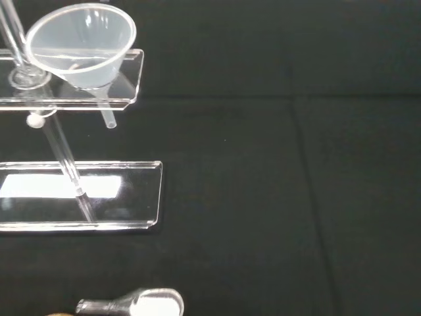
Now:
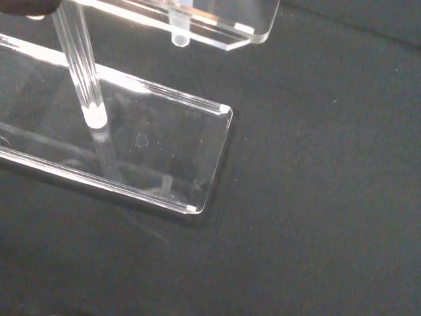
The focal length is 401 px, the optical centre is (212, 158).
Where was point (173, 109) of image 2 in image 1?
[126, 172]
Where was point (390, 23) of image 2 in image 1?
[249, 88]
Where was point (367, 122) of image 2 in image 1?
[248, 146]
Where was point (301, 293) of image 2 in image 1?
[230, 249]
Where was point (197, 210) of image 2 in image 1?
[153, 222]
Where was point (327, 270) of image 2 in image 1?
[243, 232]
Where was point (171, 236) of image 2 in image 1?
[141, 241]
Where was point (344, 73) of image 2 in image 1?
[227, 123]
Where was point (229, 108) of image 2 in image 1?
[160, 162]
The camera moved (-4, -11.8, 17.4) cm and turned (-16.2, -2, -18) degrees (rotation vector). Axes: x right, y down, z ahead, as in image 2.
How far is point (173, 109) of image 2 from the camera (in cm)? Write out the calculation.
Match in image 1: (126, 172)
Lens distortion: small
Corrected for the turn = (126, 172) rotated by (16.2, 2, 18) degrees = (155, 32)
Disparity in y = 32 - 109 = -77 px
Pixels from centre = 32 - 158 = -126 px
Depth = (focal length * move down - pixels from centre * move ahead) / disparity = (401 * (-11.8) - (-126) * 17.4) / (-77) = (-4731.8 - (-2192.4)) / (-77) = -2539.4 / (-77) = 33.0 cm
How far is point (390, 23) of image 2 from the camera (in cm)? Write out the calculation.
Match in image 1: (249, 88)
Lens distortion: small
Corrected for the turn = (249, 88) rotated by (16.2, 2, 18) degrees = (308, -18)
Disparity in x = 308 - 390 = -82 px
Pixels from centre = 308 - 212 = 96 px
Depth = (focal length * move right - pixels from centre * move ahead) / disparity = (401 * (-4) - 96 * 17.4) / (-82) = (-1604 - 1670.4) / (-82) = -3274.4 / (-82) = 39.9 cm
